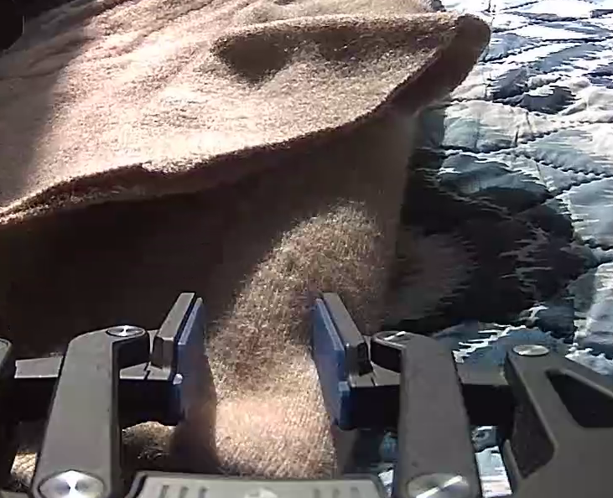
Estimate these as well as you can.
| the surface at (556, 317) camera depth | 17.5 cm |
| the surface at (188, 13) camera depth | 42.5 cm |
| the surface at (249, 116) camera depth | 20.9 cm |
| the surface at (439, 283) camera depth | 19.3 cm |
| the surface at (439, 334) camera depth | 17.8 cm |
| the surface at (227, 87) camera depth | 23.5 cm |
